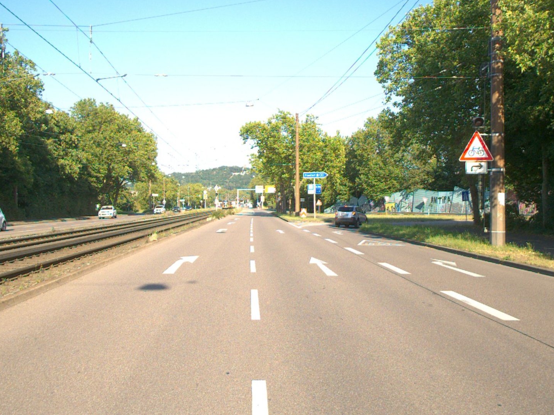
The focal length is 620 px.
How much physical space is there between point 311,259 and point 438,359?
11.4 metres

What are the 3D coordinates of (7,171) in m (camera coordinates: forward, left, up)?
(62.58, 27.06, 3.51)

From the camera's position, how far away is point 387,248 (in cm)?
2284

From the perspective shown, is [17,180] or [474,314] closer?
[474,314]

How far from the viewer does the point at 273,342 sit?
698cm

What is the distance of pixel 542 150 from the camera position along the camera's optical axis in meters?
28.3

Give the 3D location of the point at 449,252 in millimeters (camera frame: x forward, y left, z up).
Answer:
(20794, -5779, -1448)

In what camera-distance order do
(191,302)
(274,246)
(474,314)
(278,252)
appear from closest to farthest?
(474,314), (191,302), (278,252), (274,246)

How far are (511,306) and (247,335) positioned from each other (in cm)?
472

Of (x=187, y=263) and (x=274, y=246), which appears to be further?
(x=274, y=246)

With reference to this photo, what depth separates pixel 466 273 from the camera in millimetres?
14342

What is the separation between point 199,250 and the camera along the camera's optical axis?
2083 centimetres

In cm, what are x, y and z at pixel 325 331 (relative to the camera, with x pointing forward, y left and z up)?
(777, -61, -148)

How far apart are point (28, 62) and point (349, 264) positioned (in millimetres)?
50318

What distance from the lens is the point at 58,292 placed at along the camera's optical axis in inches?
419

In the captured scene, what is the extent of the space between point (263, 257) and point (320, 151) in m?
58.9

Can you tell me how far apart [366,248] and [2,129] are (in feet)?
139

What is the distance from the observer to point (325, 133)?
78347mm

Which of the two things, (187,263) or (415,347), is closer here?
(415,347)

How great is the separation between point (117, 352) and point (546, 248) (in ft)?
61.9

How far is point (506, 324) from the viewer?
832 centimetres

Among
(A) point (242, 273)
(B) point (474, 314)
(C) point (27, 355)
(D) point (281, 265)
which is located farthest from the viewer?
(D) point (281, 265)

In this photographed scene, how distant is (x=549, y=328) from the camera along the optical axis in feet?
26.2
